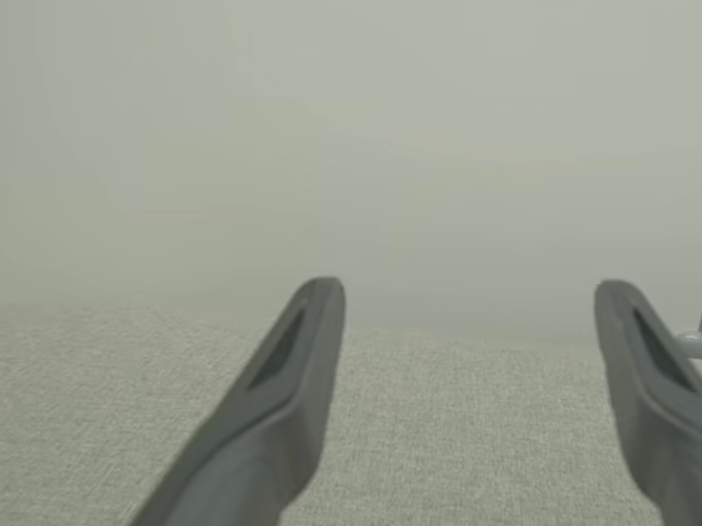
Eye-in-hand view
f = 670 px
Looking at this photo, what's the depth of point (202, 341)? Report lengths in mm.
453 mm
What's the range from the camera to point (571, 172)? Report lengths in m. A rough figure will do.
0.66 m
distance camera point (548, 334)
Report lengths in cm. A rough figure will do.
74 cm
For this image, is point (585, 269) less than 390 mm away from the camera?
no
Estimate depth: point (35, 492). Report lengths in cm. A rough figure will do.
32 cm
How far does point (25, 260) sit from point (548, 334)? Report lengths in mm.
627 mm
